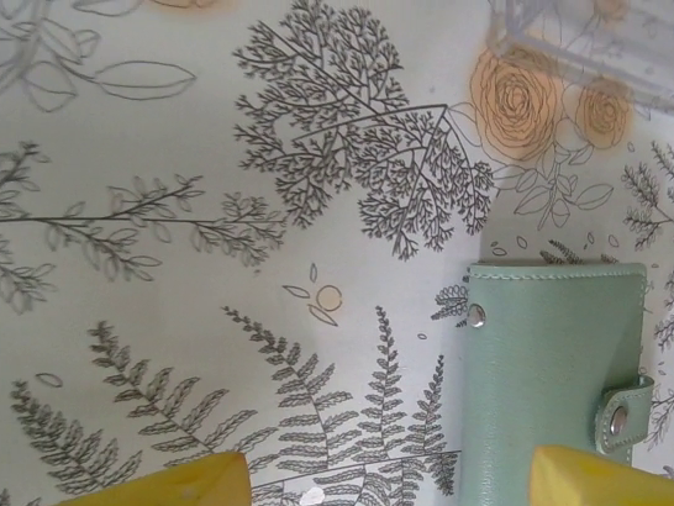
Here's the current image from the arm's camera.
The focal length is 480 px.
If the camera pans left, does the silver snap stud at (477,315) leave the frame later or earlier than whatever is at the centre right now?
a. later b. earlier
b

Suppose the silver snap stud gets flicked horizontally so it leaves the picture as soon as possible. Does it go left or right?
a. left b. right
b

